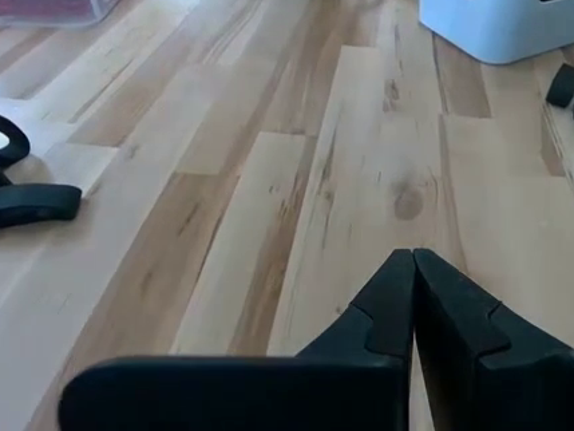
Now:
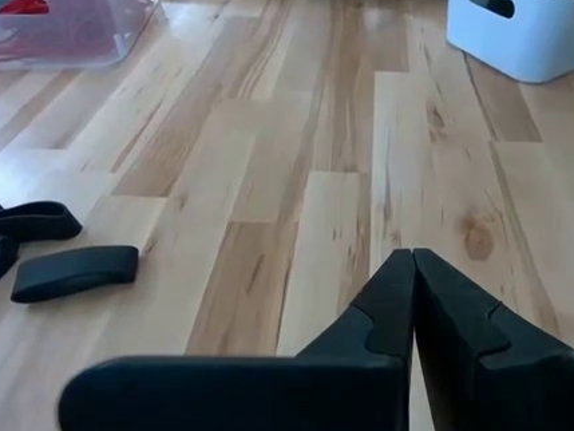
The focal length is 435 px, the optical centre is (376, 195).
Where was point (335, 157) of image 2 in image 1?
[286, 120]
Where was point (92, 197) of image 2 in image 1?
[47, 143]
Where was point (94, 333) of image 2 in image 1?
[28, 261]
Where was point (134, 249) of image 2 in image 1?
[78, 190]
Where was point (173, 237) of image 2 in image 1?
[118, 183]
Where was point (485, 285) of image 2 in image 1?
[406, 242]
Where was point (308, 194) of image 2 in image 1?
[254, 152]
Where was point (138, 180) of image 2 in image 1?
[94, 130]
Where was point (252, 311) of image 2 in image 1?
[179, 251]
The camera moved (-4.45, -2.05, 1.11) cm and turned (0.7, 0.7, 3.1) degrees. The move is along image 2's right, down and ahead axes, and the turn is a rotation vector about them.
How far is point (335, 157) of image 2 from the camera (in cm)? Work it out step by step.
In image 1: (286, 120)
Lens distortion: small
Corrected for the turn = (286, 120) rotated by (-0.7, -0.7, -3.1) degrees = (277, 130)
Shift in x = 277 - 335 = -58 px
Pixels from centre = 277 - 376 = -99 px
Depth = (focal length * move right - pixels from centre * move ahead) / shift = (435 * (-4.45) - (-99) * 1.11) / (-58) = (-1935.75 - (-109.89)) / (-58) = -1825.86 / (-58) = 31.5 cm
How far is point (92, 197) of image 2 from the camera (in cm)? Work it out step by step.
In image 1: (47, 143)
Lens distortion: small
Corrected for the turn = (47, 143) rotated by (-0.7, -0.7, -3.1) degrees = (37, 166)
Shift in x = 37 - 92 = -55 px
Pixels from centre = 37 - 376 = -339 px
Depth = (focal length * move right - pixels from centre * move ahead) / shift = (435 * (-4.45) - (-339) * 1.11) / (-55) = (-1935.75 - (-376.29)) / (-55) = -1559.46 / (-55) = 28.4 cm
